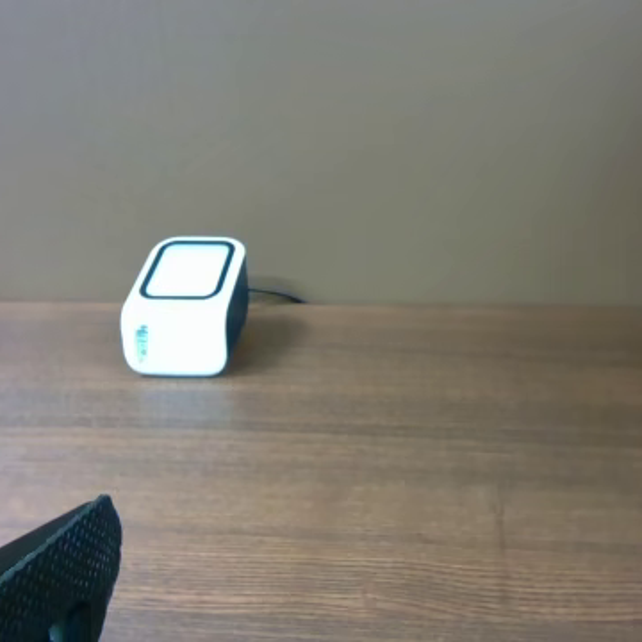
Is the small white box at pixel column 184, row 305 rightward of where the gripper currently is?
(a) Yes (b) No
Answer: (b)
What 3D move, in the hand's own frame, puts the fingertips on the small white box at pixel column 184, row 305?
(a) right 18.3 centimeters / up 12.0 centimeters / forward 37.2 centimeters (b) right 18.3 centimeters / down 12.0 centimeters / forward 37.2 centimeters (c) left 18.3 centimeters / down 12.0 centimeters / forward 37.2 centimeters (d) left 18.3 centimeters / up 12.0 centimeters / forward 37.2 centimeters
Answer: (c)
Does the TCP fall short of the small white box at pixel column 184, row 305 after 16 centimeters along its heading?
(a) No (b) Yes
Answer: (b)
